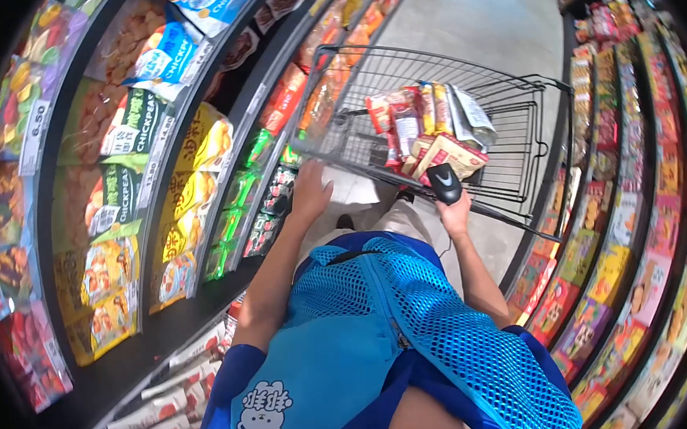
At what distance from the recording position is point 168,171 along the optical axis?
1.258 feet

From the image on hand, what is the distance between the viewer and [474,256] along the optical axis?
473 millimetres

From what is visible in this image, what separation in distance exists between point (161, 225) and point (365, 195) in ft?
3.512

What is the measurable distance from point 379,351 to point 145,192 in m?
0.465

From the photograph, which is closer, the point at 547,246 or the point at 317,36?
the point at 317,36

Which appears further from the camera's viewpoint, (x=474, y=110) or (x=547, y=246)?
(x=547, y=246)

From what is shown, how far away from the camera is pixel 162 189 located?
0.388m

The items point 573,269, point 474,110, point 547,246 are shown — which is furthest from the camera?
point 547,246

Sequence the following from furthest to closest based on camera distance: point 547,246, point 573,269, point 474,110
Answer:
point 547,246, point 573,269, point 474,110

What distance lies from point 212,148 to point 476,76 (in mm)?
808

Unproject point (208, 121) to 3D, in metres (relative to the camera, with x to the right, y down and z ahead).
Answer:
(-0.340, -0.233, 0.521)

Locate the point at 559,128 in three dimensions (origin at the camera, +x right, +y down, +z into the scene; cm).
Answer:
(143.7, -58.4, 109.7)

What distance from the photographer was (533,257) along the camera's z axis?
1.102m

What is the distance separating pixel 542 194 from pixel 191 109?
69.91 inches

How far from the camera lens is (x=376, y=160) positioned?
4.431 ft

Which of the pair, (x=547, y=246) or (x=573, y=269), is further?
(x=547, y=246)

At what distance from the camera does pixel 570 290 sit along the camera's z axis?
0.778 m

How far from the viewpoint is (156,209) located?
39.1cm

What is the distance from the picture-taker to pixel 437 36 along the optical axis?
1397mm

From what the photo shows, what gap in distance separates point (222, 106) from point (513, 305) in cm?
165.1

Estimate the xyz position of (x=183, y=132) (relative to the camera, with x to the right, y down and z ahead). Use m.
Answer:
(-0.304, -0.155, 0.377)

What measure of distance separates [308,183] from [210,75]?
1.047ft

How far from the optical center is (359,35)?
1.039 meters
